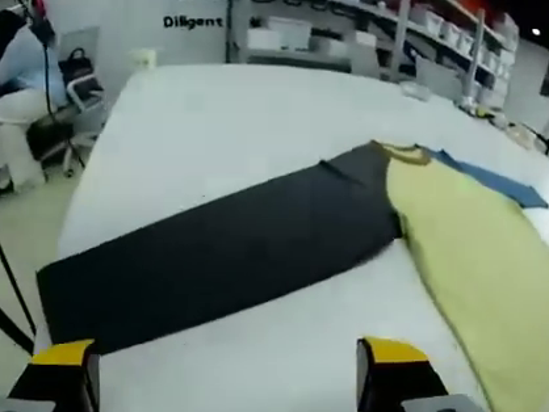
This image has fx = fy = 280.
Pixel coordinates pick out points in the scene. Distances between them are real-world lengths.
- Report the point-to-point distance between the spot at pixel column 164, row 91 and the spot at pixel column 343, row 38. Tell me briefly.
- Straight line: 96.0 inches.
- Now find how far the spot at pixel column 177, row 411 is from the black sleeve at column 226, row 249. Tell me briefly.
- About 4.9 inches apart.
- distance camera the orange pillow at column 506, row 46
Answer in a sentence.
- This image doesn't seem to have an orange pillow in it.
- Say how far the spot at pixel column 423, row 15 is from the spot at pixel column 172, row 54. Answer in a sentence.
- I'd say 103.2 inches.
